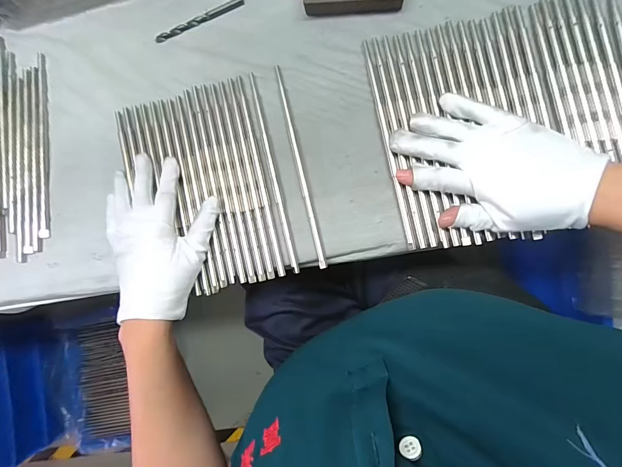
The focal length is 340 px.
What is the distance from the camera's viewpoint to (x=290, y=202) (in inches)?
13.47

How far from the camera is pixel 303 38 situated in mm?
351

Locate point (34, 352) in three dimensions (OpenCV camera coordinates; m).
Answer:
(-0.879, 0.376, 1.073)

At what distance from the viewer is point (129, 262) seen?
0.331 meters

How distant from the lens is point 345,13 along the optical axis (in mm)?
346

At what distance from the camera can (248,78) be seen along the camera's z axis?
35.7cm

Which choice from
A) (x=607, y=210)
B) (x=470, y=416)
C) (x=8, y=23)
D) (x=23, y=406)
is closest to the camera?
(x=470, y=416)

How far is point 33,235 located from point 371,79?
0.408 m

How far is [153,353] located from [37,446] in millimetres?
1169

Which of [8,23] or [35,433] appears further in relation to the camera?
[35,433]

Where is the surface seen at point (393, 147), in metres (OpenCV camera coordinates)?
(0.077, -0.080, 0.314)

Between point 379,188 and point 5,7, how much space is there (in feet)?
1.498

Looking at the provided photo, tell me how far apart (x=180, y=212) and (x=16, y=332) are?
3.512ft

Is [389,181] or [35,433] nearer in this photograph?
[389,181]

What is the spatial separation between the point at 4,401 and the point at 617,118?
1.471m

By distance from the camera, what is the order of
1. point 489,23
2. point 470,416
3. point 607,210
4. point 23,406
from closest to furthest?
point 470,416 → point 607,210 → point 489,23 → point 23,406

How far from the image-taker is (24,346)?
1.051 m

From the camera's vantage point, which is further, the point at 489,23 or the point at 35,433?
the point at 35,433

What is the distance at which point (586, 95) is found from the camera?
304mm

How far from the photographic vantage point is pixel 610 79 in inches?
11.88

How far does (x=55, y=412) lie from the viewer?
3.631 ft

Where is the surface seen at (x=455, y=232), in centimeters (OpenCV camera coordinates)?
(13.5, -0.1, 31.6)

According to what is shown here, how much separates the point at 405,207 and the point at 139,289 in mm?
265
